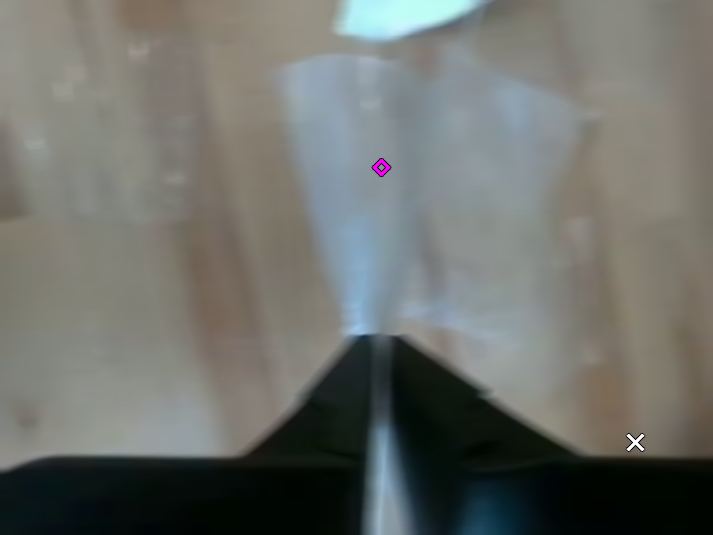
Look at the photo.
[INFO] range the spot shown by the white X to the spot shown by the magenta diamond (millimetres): 195
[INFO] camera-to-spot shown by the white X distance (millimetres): 255
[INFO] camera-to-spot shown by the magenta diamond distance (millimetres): 226
